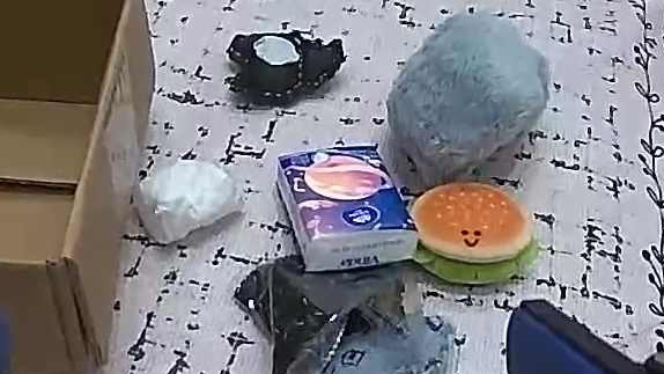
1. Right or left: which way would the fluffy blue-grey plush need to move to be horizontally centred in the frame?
left
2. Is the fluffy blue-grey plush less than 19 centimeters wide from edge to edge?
yes
